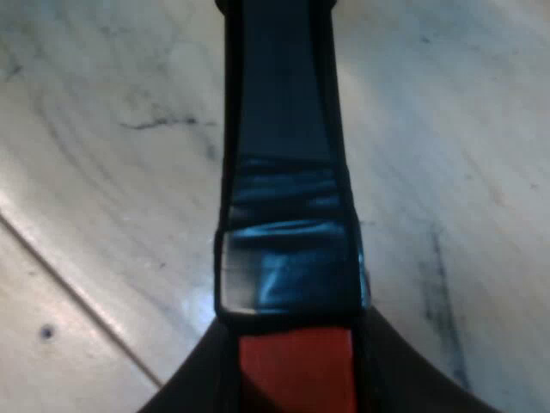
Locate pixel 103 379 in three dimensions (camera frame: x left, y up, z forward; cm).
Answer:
(6.8, -6.2, 20.2)

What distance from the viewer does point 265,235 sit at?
91 millimetres

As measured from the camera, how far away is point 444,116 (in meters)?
0.222

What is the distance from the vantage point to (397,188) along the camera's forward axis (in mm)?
216

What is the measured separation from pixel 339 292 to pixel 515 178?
157 mm

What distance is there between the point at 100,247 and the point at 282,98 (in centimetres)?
14.2

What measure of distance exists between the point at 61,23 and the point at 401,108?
0.499 ft

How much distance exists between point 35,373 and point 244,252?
0.499 ft

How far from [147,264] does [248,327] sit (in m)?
0.131

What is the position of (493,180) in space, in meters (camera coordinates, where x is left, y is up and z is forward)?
(-0.086, 0.015, 0.217)

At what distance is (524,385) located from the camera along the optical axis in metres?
0.201

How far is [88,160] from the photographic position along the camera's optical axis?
219mm

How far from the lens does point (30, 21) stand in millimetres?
231

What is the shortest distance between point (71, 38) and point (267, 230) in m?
0.183

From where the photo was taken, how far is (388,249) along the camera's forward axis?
0.693 ft

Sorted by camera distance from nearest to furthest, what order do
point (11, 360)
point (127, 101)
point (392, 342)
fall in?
point (392, 342)
point (11, 360)
point (127, 101)

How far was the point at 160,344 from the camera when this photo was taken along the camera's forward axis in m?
0.204

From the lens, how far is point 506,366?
20.2 cm

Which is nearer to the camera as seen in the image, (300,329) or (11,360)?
(300,329)

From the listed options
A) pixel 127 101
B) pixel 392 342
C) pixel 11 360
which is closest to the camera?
pixel 392 342

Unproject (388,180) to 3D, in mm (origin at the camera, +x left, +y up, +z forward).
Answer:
(-44, 15, 217)

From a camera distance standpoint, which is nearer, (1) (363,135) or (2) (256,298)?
(2) (256,298)
